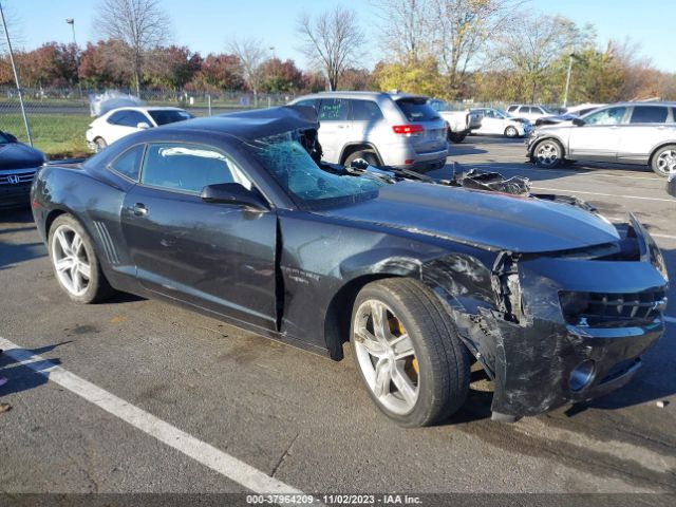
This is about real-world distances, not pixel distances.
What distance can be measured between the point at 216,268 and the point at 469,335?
167cm

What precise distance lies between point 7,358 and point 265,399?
1857mm

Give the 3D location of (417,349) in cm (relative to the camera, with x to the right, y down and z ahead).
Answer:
(38, 46, 255)

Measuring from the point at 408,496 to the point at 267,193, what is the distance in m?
1.83

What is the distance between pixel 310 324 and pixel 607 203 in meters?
7.66

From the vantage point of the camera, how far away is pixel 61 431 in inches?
110

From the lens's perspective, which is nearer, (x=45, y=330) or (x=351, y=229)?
(x=351, y=229)

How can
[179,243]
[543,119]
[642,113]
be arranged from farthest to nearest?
[543,119] → [642,113] → [179,243]

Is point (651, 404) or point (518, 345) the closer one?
point (518, 345)

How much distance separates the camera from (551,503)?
7.44 ft

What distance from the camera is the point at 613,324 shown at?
2.49 meters

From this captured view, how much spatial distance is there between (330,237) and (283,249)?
310mm

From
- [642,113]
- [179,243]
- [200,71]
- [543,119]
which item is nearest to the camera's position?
[179,243]

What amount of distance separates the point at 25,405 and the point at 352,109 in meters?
7.98

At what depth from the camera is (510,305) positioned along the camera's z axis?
7.84 feet

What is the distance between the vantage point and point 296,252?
3010mm

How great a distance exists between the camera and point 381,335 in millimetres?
2830

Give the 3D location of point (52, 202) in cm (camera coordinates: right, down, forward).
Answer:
(-239, -43, 446)

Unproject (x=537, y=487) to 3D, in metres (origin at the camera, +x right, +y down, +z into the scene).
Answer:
(0.88, 1.04, 2.36)

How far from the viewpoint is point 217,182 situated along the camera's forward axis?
3508mm

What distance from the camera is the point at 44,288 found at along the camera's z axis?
193 inches

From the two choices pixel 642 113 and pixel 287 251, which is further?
pixel 642 113

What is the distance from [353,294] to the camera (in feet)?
9.76
